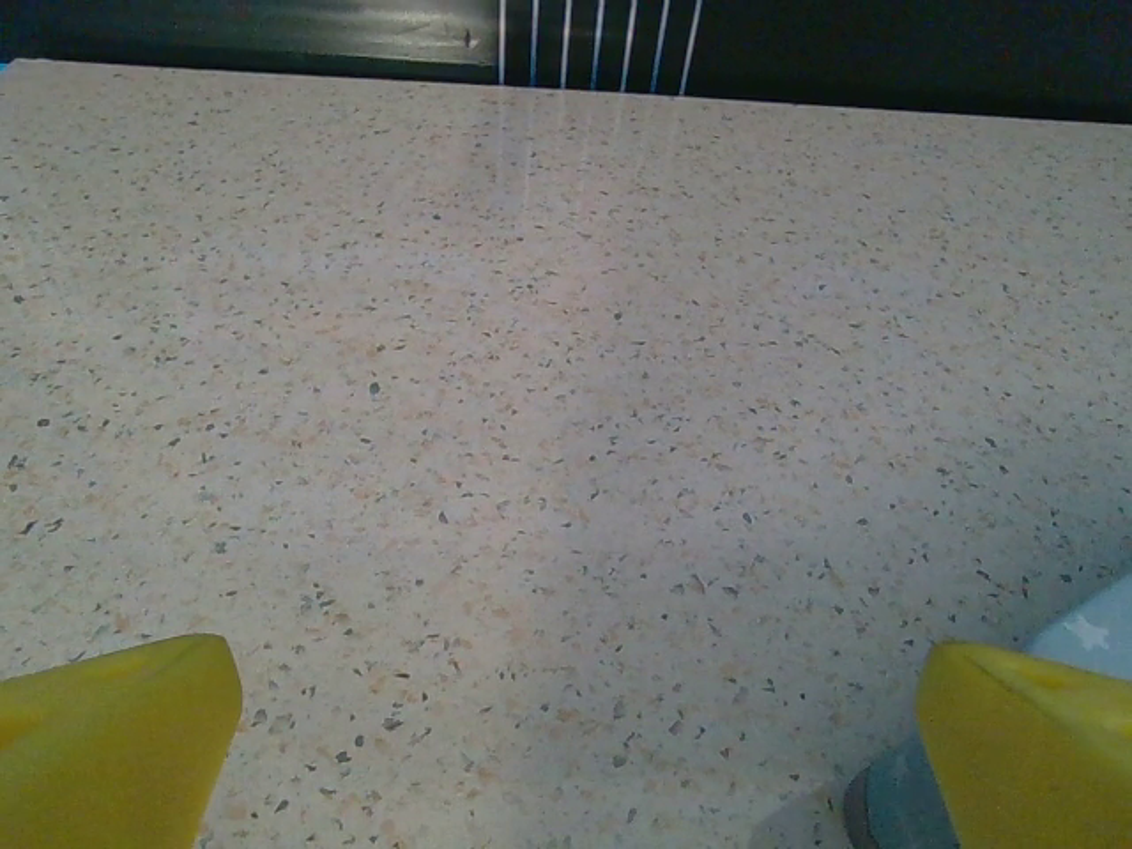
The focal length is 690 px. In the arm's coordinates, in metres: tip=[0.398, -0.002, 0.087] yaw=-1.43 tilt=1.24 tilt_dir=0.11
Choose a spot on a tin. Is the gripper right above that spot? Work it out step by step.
Tin: at (1097, 628)
Spot straight below the gripper: (540, 826)
Offset right in the image ≈ 0.081 m
Offset up in the image ≈ 0.012 m
Image right, in the arm's axes = (cos(yaw), sin(yaw)) = (cos(-1.43), sin(-1.43)) = (0.140, -0.990)
Image up, in the arm's axes = (-sin(yaw), cos(yaw)) = (0.990, 0.140)
Move = offset right · image right + offset up · image up = 0.081 · (0.140, -0.990) + 0.012 · (0.990, 0.140) = (0.023, -0.079) m
Goal = tip + move = (0.398, -0.002) + (0.023, -0.079) = (0.421, -0.081) m
Distance to move = √(0.023² + (-0.079)²) = 0.082 m
Lined up (within 0.02 m)? 0.082 ≥ 0.02, so no
